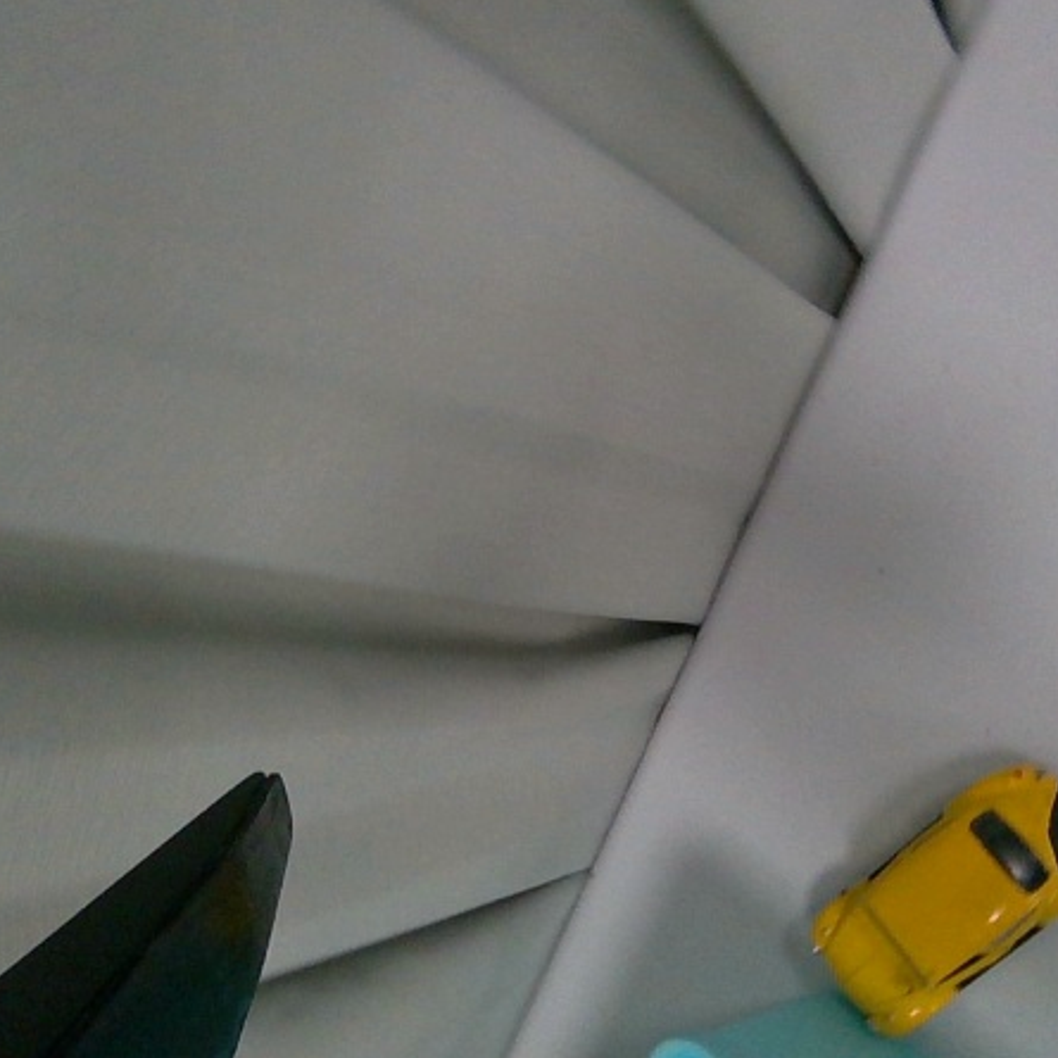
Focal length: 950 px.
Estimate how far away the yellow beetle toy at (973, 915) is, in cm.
28.4
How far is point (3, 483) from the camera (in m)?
0.159
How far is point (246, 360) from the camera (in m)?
0.175
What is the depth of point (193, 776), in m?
0.218
